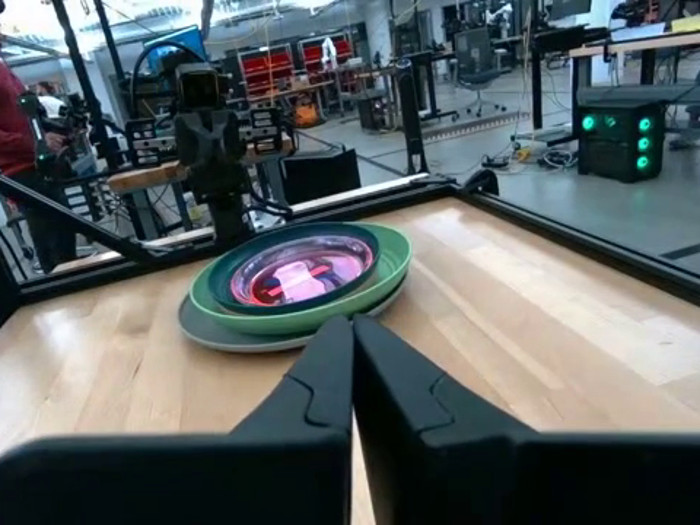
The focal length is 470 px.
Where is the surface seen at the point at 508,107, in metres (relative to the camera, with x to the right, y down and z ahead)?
(1.648, -1.634, 5.134)

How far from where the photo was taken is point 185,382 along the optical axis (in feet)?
1.36

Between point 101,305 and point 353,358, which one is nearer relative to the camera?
point 353,358

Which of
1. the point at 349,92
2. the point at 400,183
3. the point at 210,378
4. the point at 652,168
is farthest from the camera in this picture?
the point at 349,92

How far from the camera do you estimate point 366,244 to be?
535 mm

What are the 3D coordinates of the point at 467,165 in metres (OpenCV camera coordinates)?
(0.937, -0.784, 3.927)

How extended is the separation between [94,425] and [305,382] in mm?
386

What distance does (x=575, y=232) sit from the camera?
538 mm

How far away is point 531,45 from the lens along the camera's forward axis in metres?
3.65

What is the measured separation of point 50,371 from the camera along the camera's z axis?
467 millimetres

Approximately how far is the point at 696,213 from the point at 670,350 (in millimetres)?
2754

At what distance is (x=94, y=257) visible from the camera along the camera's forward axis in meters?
0.75

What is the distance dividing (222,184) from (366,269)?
12.37 inches

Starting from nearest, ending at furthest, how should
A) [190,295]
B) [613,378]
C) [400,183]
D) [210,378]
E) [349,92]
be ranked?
1. [613,378]
2. [210,378]
3. [190,295]
4. [400,183]
5. [349,92]

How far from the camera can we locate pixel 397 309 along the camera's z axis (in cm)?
46.3

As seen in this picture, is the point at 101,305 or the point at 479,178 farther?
the point at 479,178

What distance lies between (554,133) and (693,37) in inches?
47.03

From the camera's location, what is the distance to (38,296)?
0.66 meters

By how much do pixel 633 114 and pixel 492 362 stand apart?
3.30m

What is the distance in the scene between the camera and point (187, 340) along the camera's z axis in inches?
19.08

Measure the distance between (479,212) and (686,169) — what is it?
326.3cm

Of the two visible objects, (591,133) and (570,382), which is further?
(591,133)

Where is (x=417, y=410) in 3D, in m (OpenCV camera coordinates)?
(0.009, 0.020, 0.064)
